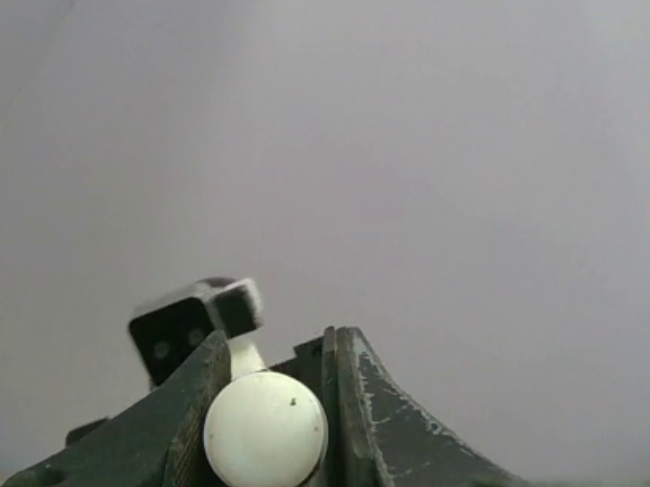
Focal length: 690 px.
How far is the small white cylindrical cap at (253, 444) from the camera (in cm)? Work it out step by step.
True span ~ 2.0 cm
Endpoints: (220, 478), (308, 390)
Span in pixels = sqrt((308 - 220)**2 + (478 - 390)**2) = 124 px
Depth = focal length * true span / span in pixels = 690 * 2.0 / 124 = 11.1 cm
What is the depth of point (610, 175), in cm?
74.9
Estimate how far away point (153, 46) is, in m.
0.821
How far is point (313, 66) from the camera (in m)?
0.793
